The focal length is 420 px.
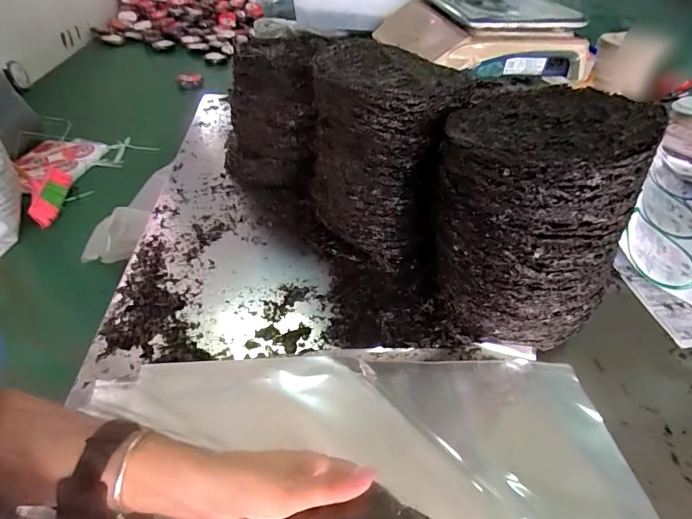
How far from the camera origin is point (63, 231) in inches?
64.87

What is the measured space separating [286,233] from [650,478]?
1.874 feet

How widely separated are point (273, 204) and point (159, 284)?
0.775ft

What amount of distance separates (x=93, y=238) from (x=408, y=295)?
4.734 feet

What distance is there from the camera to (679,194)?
2.761 ft

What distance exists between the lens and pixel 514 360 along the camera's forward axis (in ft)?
1.72

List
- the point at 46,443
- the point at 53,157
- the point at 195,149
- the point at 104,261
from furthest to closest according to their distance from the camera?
the point at 53,157, the point at 104,261, the point at 195,149, the point at 46,443

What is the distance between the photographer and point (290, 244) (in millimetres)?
680

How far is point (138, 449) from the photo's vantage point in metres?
0.30

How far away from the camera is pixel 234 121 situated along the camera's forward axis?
2.450 feet

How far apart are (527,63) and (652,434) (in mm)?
618

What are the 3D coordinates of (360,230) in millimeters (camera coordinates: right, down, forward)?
(22, -43, 618)

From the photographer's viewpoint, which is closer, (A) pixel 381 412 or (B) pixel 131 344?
(A) pixel 381 412

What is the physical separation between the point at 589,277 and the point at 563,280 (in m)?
0.03

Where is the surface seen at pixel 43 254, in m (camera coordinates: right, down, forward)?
(-1.150, -0.018, 1.580)

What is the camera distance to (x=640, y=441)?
0.47 meters

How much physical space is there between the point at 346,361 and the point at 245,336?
5.56 inches

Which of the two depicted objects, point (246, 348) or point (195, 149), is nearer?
point (246, 348)

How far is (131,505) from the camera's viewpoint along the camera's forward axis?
0.30 meters

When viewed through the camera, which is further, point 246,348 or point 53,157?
point 53,157

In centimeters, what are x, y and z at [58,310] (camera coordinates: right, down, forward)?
(-107.4, 18.9, 155.4)

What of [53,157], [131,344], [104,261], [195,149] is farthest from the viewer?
[53,157]

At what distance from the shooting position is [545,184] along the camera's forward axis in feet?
1.21
